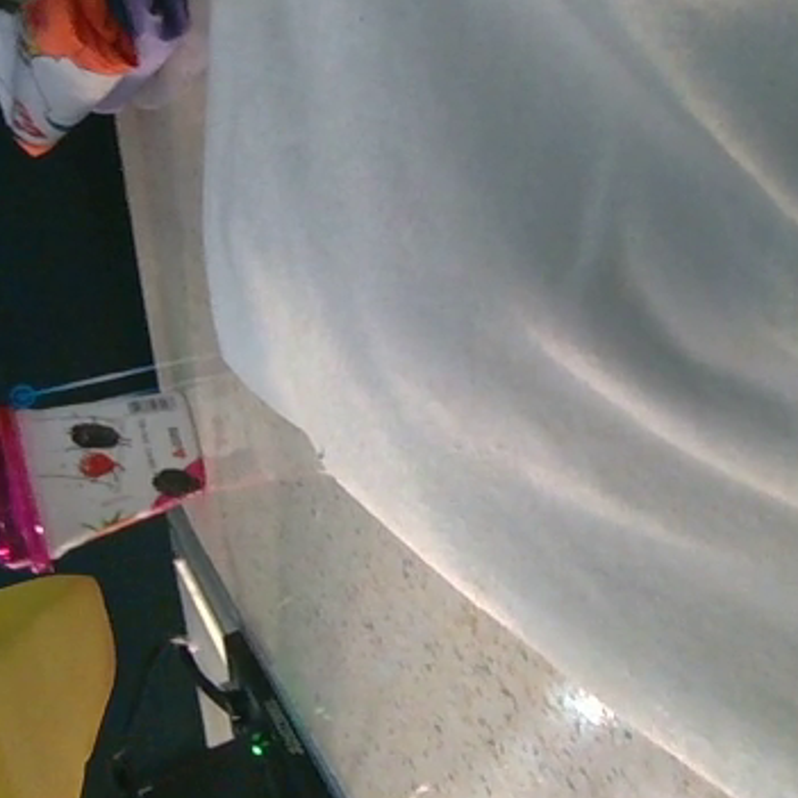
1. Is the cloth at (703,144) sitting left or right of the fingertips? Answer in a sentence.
Relative to the end effector, the cloth at (703,144) falls on the right.
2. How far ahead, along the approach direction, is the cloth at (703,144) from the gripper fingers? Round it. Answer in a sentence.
Depth-wise, along the approach, the cloth at (703,144) lies in front of the fingers by 5 centimeters.
